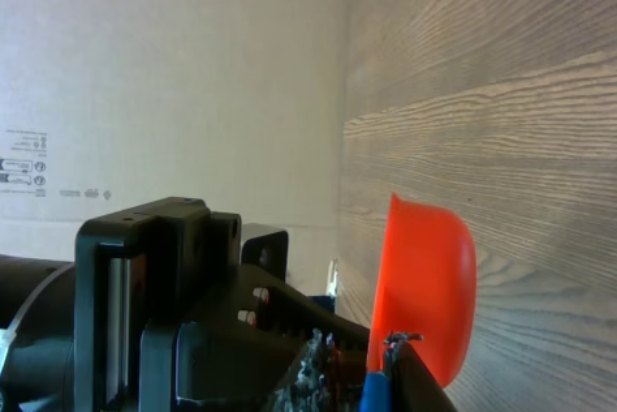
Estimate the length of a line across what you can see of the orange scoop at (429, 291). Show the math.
Real size ≈ 2.9 cm
Endpoints: (377, 283), (474, 298)
Size in pixels = √((474 − 377)² + (298 − 283)²) = 98 px
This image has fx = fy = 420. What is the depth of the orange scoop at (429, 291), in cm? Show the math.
Distance = focal length × real size / size in pixels = 420 × 2.9 / 98 = 12.4 cm
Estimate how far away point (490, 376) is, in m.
0.398
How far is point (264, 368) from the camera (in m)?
0.120
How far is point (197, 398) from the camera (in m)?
0.114
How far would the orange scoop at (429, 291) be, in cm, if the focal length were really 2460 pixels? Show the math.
Distance = focal length × real size / size in pixels = 2460 × 2.9 / 98 = 72.8 cm
